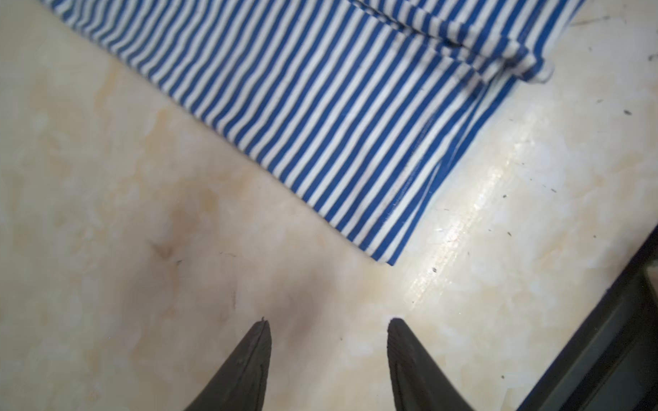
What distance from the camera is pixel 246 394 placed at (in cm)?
7.4

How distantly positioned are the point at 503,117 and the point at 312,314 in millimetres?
165

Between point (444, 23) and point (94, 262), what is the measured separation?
0.939 ft

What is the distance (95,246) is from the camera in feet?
0.593

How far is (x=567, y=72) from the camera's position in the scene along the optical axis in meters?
0.137

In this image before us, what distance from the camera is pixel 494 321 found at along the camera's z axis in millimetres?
149

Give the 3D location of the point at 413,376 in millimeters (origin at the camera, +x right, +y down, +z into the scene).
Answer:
(24, 45, 69)

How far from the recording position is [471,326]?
0.495 ft

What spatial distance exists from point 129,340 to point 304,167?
0.594 ft

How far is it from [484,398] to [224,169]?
0.711 ft

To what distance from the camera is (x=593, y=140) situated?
137 mm

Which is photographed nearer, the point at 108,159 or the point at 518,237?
the point at 518,237

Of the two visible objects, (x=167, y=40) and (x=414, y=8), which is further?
(x=167, y=40)

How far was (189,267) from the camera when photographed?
172 millimetres

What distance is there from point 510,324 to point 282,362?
0.482 feet

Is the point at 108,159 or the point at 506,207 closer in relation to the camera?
the point at 506,207

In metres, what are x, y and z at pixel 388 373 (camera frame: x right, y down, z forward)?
(0.039, 0.102, 0.159)

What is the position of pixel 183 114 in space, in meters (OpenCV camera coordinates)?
(-0.102, -0.060, 0.167)

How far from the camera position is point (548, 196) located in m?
0.142

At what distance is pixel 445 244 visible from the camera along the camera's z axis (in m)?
0.150

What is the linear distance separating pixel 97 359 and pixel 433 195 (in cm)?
27.2
